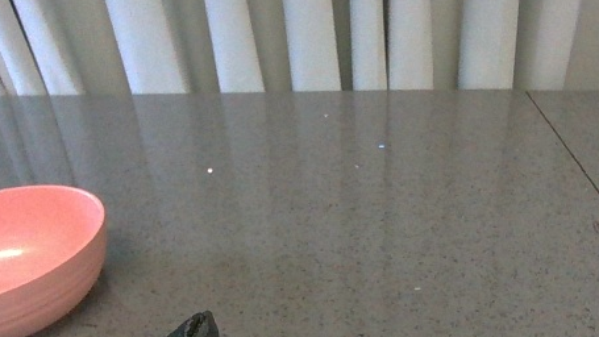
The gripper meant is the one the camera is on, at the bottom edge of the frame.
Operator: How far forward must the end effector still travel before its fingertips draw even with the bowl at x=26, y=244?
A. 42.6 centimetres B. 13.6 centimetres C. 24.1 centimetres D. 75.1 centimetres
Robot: C
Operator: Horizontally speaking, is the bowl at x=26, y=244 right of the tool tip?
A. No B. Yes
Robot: A
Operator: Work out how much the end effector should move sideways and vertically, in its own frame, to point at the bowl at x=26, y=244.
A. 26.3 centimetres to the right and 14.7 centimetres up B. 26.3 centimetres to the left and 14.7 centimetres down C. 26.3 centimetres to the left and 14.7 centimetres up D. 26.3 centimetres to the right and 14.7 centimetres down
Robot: B
